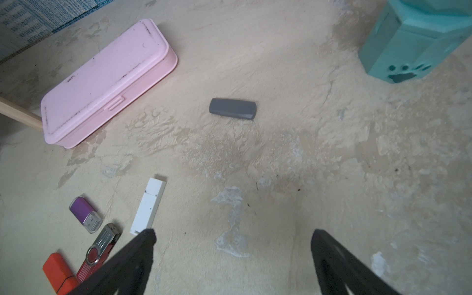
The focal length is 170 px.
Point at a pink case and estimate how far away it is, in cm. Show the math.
Location: (138, 58)
Endpoints: (44, 132), (164, 38)
Apparent span = sqrt((164 - 44)^2 + (132 - 38)^2) = 152 px
True span: about 20.0 cm
Depth = focal length * true span / apparent span = 170 * 20.0 / 152 = 22.4 cm
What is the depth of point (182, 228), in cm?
17.0
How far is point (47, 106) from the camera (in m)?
0.235
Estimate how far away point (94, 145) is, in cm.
23.4
